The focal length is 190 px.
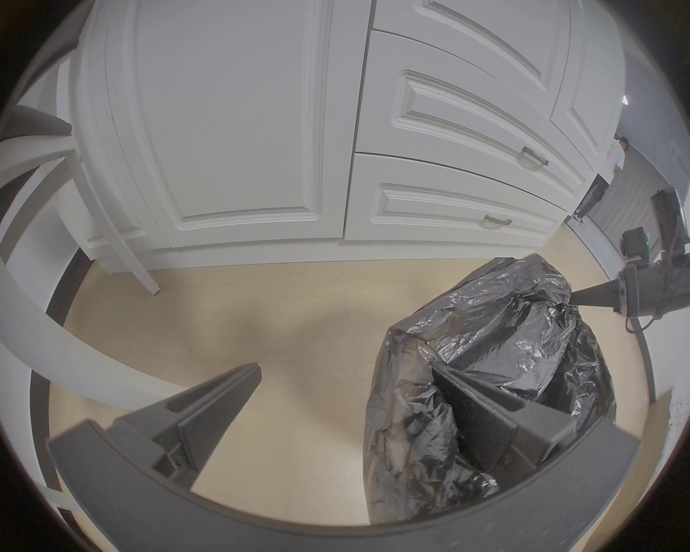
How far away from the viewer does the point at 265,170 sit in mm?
258

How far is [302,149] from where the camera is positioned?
0.241 m

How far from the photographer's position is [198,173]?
0.232m

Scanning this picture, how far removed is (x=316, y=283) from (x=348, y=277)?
77mm

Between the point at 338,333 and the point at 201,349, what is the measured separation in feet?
0.906

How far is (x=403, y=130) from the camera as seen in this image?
0.231 meters

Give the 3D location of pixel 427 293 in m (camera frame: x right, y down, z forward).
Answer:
(0.204, 0.042, 0.430)

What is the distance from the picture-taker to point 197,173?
0.763ft

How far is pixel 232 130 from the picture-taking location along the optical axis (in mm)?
197

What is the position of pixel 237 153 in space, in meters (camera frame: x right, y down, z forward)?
(-0.162, -0.187, 0.226)

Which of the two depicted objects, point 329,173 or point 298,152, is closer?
point 298,152

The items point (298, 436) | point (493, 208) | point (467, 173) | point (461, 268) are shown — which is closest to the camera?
point (298, 436)

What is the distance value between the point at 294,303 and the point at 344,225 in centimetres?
19.4

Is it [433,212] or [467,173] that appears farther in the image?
[433,212]

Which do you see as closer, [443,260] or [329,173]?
[329,173]

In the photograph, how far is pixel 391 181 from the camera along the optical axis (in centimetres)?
30.1

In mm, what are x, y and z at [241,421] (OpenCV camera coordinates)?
(-169, 239, 232)

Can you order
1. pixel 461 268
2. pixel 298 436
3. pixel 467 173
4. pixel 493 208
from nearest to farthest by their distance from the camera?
pixel 298 436
pixel 467 173
pixel 493 208
pixel 461 268

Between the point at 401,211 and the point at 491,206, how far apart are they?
23.9cm

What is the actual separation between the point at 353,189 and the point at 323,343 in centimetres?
28.4

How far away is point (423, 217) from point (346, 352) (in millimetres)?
319

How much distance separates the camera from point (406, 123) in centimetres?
22.2

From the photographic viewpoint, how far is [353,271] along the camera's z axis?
1.482ft
